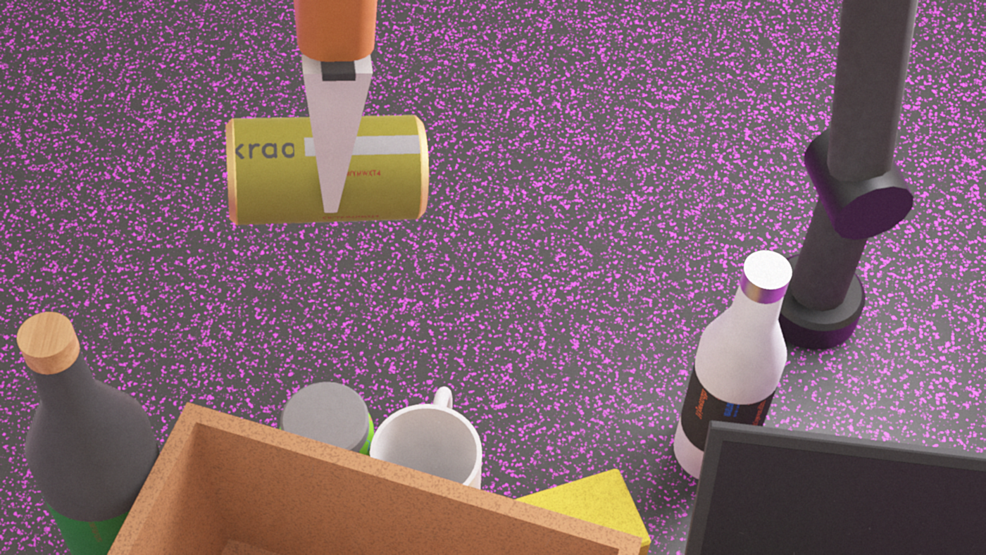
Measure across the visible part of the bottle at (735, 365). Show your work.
Actual size: about 5.8 cm
Endpoints: (696, 354), (779, 378)
Size in the image = sqrt((779 - 696)^2 + (378 - 354)^2) = 86 px
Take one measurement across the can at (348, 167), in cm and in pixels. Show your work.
Actual size: about 12.1 cm
Endpoints: (227, 172), (427, 165)
Size in the image = sqrt((427 - 227)^2 + (172 - 165)^2) = 200 px
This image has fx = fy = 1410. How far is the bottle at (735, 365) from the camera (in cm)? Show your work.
Depth = focal length * actual size / size in the image = 1410 * 5.8 / 86 = 95.1 cm
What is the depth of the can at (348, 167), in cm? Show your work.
Depth = focal length * actual size / size in the image = 1410 * 12.1 / 200 = 85.3 cm
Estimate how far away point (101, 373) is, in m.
1.11
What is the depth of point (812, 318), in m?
1.12
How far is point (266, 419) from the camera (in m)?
1.09
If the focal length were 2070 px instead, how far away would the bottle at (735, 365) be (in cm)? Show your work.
Depth = focal length * actual size / size in the image = 2070 * 5.8 / 86 = 139.6 cm
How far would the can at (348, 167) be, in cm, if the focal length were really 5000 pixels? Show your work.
Depth = focal length * actual size / size in the image = 5000 * 12.1 / 200 = 302.5 cm
